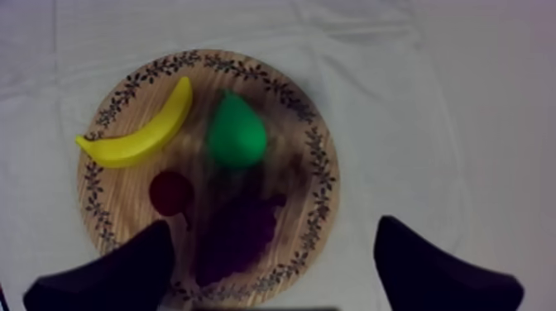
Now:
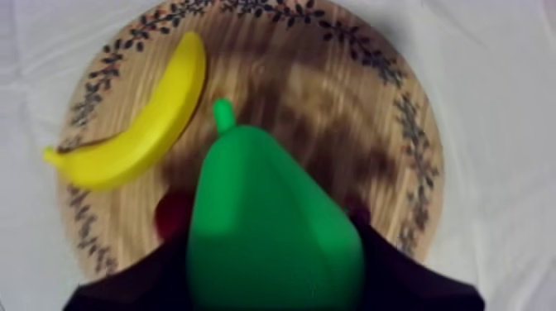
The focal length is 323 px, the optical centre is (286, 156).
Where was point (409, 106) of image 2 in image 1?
[316, 135]
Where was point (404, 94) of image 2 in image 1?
[312, 127]
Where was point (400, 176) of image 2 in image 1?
[308, 179]
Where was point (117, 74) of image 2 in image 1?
[133, 96]
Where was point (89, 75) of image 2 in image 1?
[115, 93]
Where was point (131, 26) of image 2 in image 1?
[147, 66]
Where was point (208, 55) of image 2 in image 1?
[194, 92]
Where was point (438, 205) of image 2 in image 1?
[336, 201]
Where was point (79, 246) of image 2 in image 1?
[87, 208]
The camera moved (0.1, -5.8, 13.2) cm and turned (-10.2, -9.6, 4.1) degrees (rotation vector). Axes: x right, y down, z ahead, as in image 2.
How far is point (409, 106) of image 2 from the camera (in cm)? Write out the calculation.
In image 1: (316, 135)
Lens distortion: too large to triangulate
Estimated depth ≈ 22.7 cm
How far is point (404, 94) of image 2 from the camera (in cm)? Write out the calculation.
In image 1: (312, 127)
Lens distortion: too large to triangulate
Estimated depth ≈ 22.6 cm
